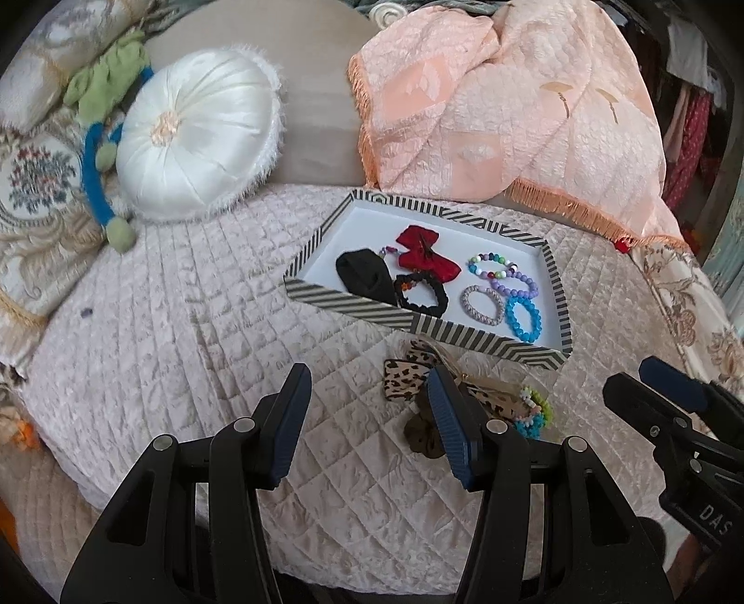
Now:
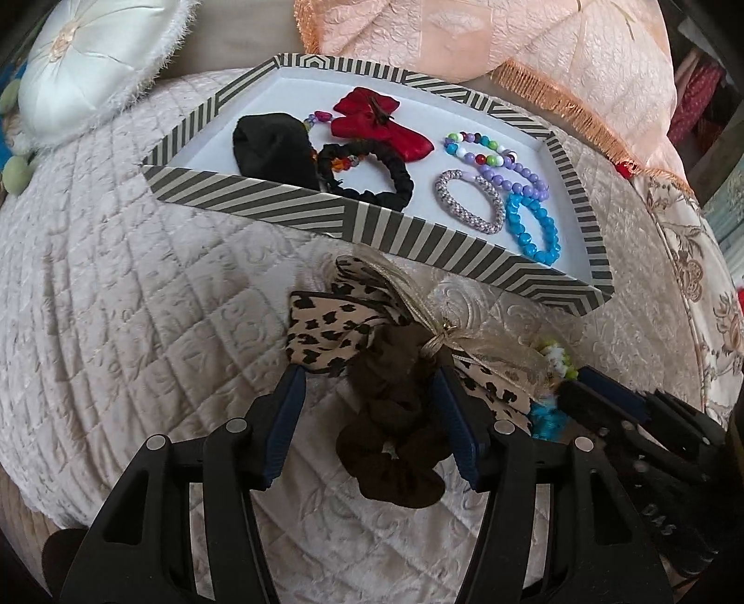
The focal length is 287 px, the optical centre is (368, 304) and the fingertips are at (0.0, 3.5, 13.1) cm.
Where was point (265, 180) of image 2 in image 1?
[368, 298]
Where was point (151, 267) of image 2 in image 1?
[294, 340]
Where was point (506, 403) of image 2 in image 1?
[497, 414]
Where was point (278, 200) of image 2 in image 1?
[374, 310]
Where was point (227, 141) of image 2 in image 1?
[331, 263]
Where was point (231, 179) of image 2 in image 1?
[347, 297]
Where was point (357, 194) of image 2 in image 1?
[417, 307]
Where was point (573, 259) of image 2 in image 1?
[551, 334]
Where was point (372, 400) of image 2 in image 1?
[427, 408]
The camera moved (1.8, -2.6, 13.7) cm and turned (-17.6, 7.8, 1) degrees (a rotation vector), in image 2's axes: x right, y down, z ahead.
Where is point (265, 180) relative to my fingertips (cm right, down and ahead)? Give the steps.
Same point in image 1: (368, 298)
Lens distortion: too large to triangulate
Depth by eye ≈ 12.8 cm
Right of the camera ≈ -5.2 cm
Down from the camera ≈ -6.3 cm
From the fingertips = (right, down, depth) - fingertips = (-5.2, -6.3, 12.8) - (0.0, 3.5, 13.1) = (-5.2, -9.8, -0.3) cm
If I closed now, would that point be between the fingertips? no
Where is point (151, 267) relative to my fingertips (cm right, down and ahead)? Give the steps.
Same point in image 1: (294, 340)
Lens distortion: too large to triangulate
Depth by eye ≈ 13.9 cm
Right of the camera ≈ -13.4 cm
Down from the camera ≈ -2.3 cm
From the fingertips = (right, down, depth) - fingertips = (-13.4, -2.3, 13.9) - (0.0, 3.5, 13.1) = (-13.4, -5.8, 0.8) cm
If I closed now, would that point be between the fingertips? no
